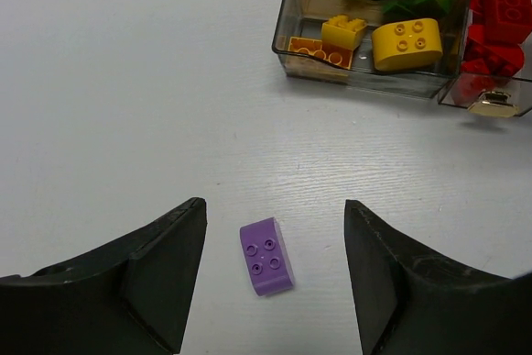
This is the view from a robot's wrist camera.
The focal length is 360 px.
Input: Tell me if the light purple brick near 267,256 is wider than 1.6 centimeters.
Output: Yep.
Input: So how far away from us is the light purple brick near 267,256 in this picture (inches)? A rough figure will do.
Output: Approx. 12 inches.
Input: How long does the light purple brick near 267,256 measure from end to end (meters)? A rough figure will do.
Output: Approx. 0.06 meters.
